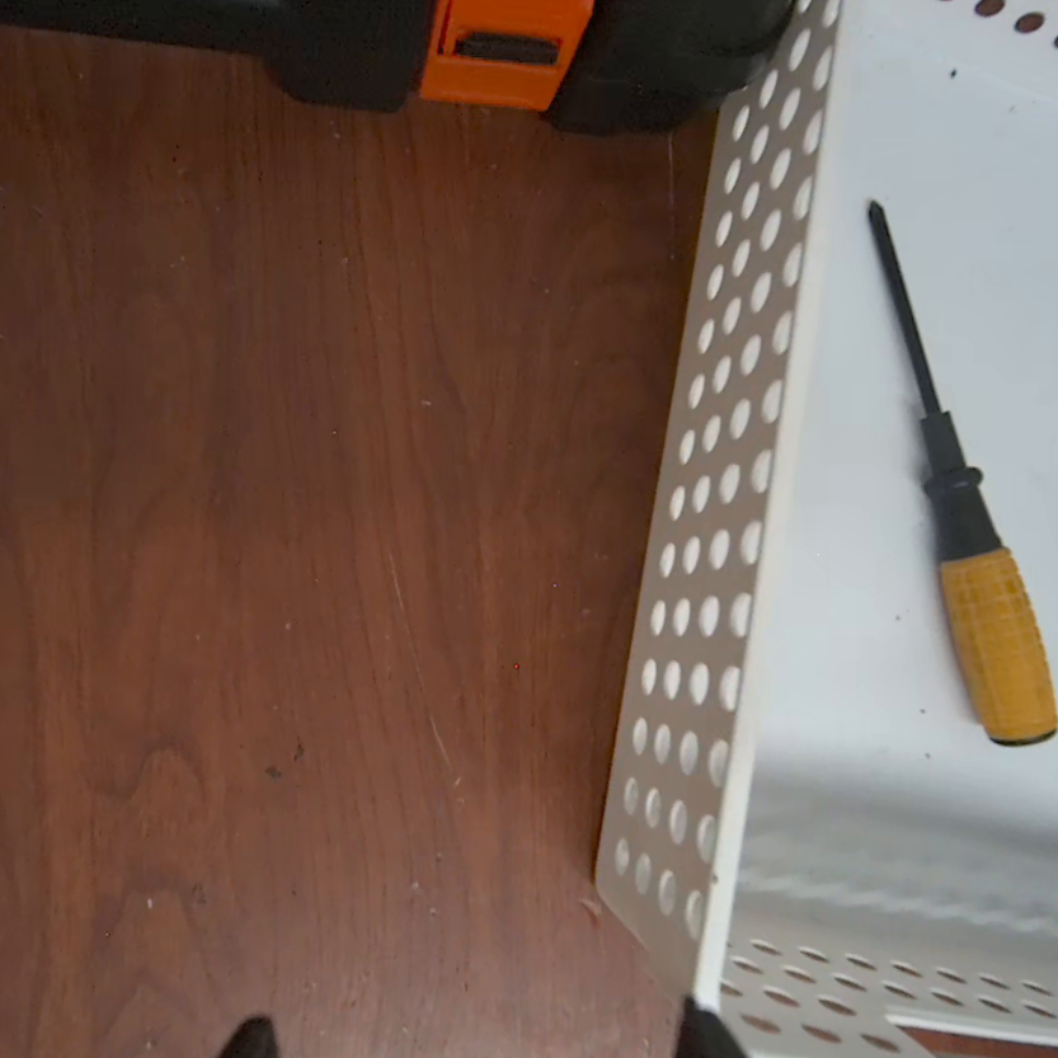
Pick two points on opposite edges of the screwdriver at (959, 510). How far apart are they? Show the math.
Real size: about 16.4 cm
Opposite edges: (871, 201), (1026, 744)
Size in the image = sqrt((1026 - 871)^2 + (744 - 201)^2) = 565 px
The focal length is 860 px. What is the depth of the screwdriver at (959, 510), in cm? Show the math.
Depth = focal length * real size / size in the image = 860 * 16.4 / 565 = 25.0 cm
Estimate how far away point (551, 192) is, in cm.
25.5
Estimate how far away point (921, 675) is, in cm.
26.9
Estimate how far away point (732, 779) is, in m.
0.167
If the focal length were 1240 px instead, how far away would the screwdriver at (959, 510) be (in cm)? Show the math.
Depth = focal length * real size / size in the image = 1240 * 16.4 / 565 = 36.0 cm
